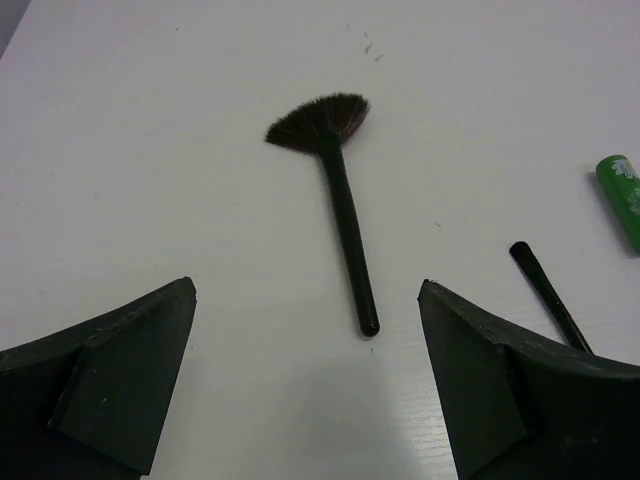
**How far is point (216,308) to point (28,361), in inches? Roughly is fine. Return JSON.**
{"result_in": 6}

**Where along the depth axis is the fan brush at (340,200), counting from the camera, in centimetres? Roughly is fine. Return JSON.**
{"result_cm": 25}

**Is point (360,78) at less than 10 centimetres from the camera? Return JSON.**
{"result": false}

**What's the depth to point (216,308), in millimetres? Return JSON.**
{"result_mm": 229}

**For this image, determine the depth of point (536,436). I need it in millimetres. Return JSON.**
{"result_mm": 69}

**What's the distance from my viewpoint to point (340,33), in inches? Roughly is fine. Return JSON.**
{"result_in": 14}

